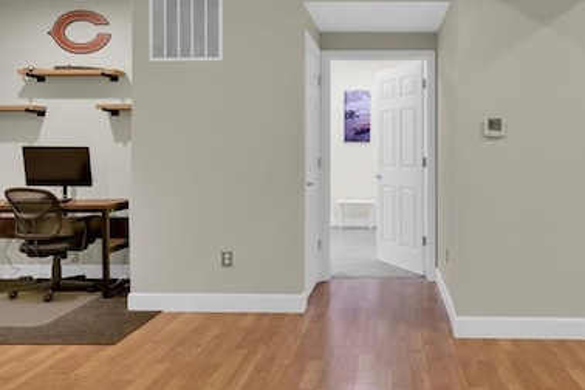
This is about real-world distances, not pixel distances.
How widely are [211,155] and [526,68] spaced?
2.37 meters

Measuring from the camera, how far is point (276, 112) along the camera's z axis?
12.8 feet

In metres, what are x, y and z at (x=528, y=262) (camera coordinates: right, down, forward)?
(1.55, 0.45, 3.21)

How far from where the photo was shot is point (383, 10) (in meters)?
3.82

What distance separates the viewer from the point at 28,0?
5.23 metres

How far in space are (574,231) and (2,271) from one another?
17.1 ft

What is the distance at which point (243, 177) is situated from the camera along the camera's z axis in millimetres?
3983

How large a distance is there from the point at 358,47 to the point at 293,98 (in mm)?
1093

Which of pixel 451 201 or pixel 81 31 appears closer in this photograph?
pixel 451 201

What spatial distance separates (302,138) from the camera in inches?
153

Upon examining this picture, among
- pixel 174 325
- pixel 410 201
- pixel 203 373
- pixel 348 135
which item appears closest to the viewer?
pixel 203 373

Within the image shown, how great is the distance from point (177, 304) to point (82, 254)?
1694 mm

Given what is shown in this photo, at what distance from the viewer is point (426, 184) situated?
15.2ft

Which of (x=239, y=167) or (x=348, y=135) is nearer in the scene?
(x=239, y=167)

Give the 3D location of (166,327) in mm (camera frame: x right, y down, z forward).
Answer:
(-840, 896, 3819)

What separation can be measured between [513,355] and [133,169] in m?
2.97

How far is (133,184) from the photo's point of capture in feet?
13.5

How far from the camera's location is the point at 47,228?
4.59 m

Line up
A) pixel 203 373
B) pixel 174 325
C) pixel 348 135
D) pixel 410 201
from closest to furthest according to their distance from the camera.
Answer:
pixel 203 373, pixel 174 325, pixel 410 201, pixel 348 135

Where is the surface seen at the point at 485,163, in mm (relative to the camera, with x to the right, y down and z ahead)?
(1265, -205, 3195)

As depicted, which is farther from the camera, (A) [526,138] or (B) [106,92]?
(B) [106,92]

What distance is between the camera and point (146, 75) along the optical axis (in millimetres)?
4027

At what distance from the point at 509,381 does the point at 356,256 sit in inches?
126
